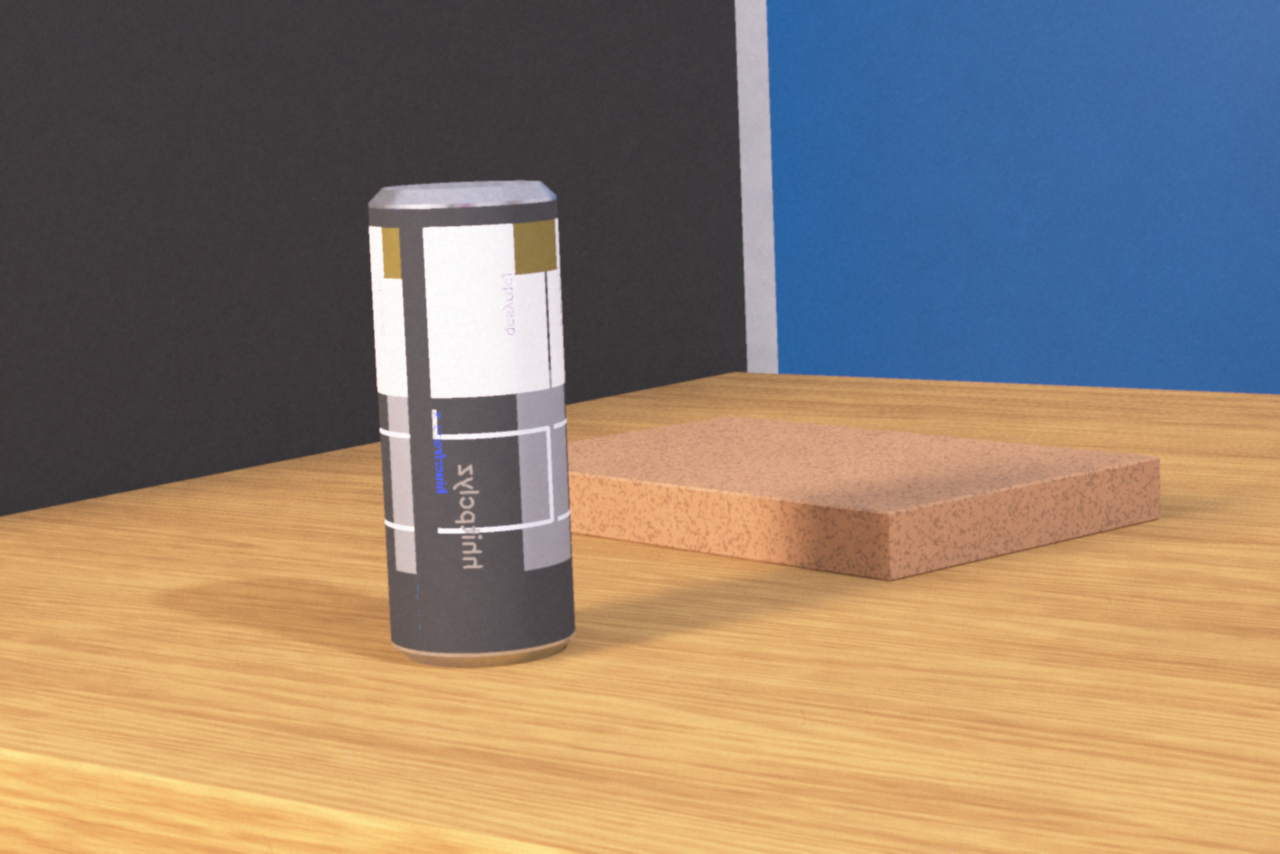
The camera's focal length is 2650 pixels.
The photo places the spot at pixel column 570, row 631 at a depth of 0.76 meters.
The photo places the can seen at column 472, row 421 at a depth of 0.73 meters.
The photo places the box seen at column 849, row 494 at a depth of 0.88 meters.
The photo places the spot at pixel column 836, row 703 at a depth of 0.68 meters.
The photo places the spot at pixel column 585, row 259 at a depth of 1.34 meters.
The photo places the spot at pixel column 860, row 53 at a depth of 2.35 meters.
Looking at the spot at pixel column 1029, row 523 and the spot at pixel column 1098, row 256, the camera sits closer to the spot at pixel column 1029, row 523.
